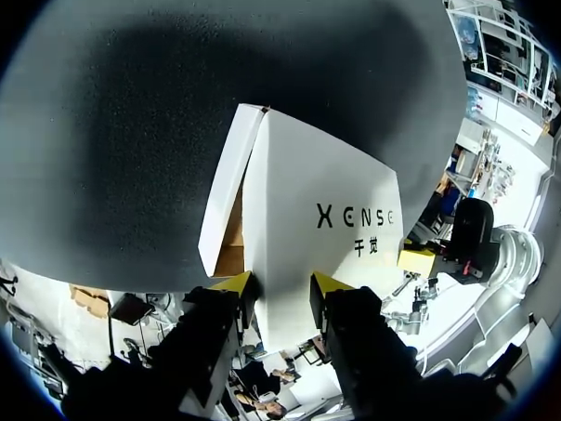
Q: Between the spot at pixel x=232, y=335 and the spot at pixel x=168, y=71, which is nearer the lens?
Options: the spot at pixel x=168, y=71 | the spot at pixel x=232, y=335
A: the spot at pixel x=232, y=335
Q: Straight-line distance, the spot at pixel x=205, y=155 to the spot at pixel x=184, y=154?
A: 0.7 inches
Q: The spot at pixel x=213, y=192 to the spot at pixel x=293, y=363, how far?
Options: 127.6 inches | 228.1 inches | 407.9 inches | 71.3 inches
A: 228.1 inches
